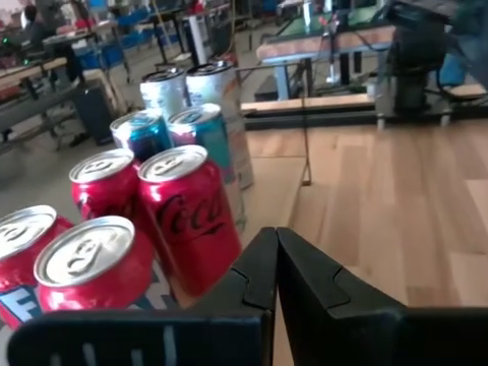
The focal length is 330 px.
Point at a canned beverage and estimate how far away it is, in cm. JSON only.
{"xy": [139, 131], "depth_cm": 30.9}
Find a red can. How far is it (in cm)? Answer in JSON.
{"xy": [4, 248], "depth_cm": 19.4}
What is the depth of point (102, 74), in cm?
406.1
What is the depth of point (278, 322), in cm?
31.0
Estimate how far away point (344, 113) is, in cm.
67.2
